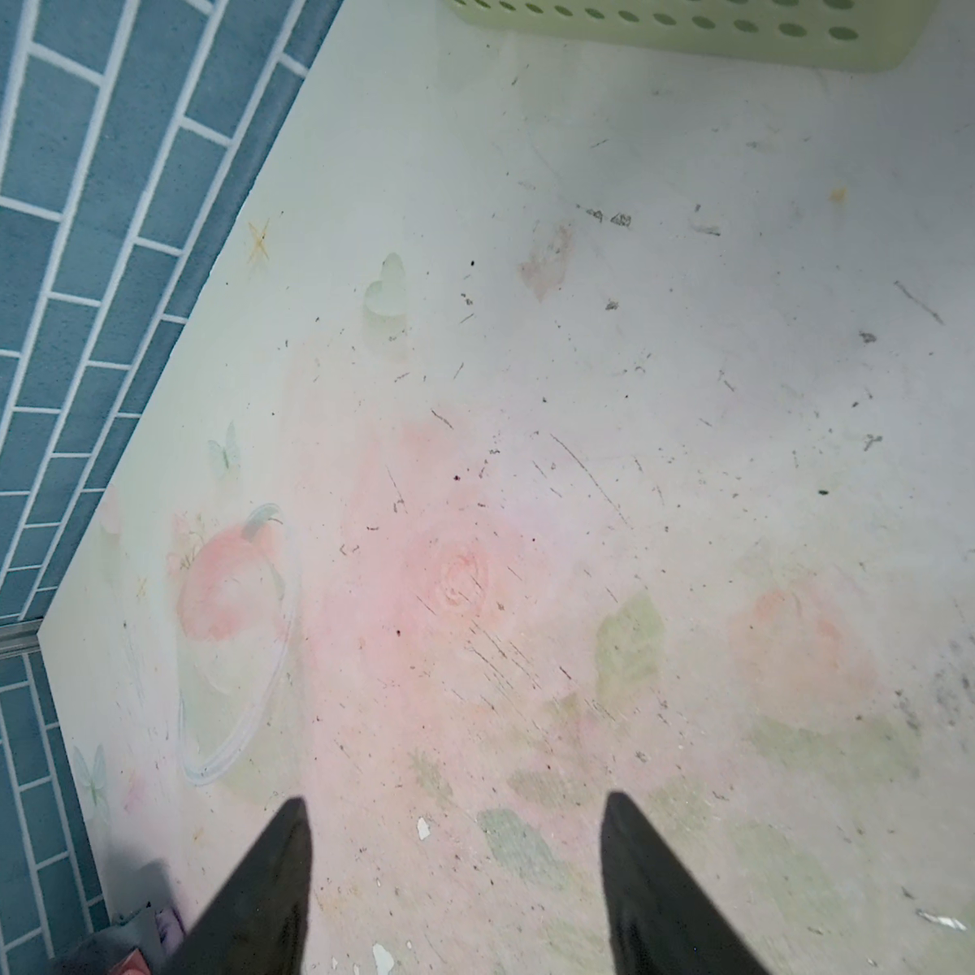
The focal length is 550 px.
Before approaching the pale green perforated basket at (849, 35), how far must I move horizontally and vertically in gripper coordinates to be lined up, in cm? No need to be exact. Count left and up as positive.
[-12, 13]
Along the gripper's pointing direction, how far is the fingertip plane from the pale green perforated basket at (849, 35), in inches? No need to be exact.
6
